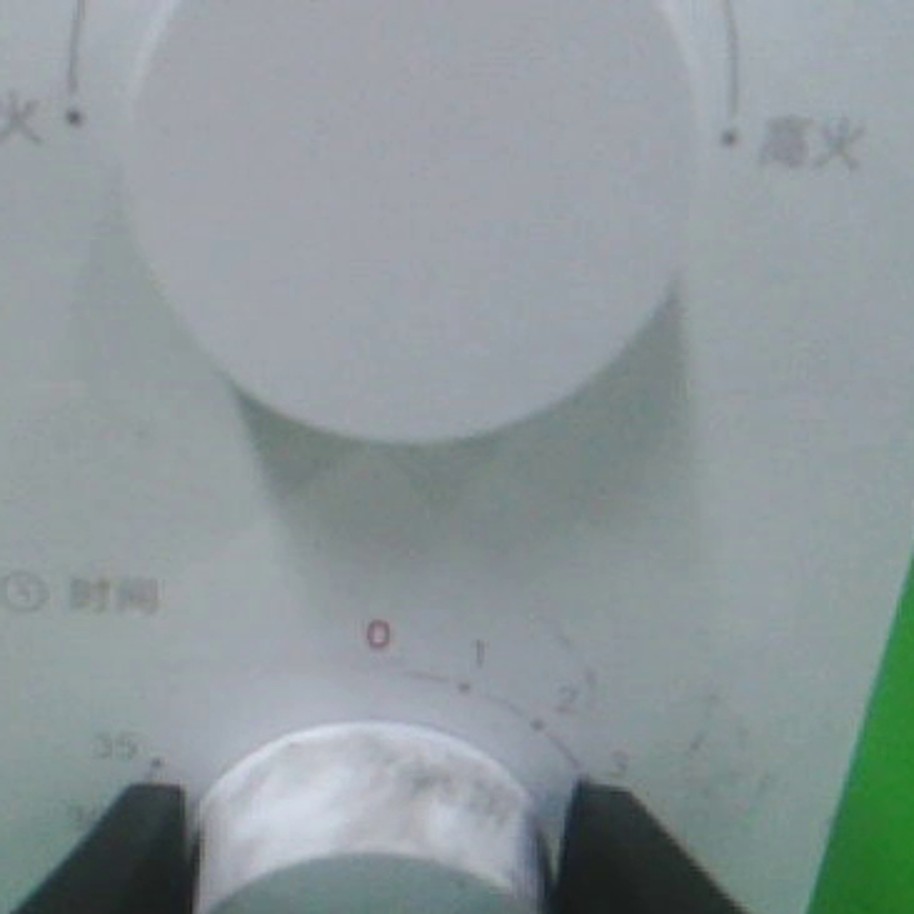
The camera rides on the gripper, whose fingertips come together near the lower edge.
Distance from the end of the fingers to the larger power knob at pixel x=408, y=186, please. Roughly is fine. roughly 0.07 meters
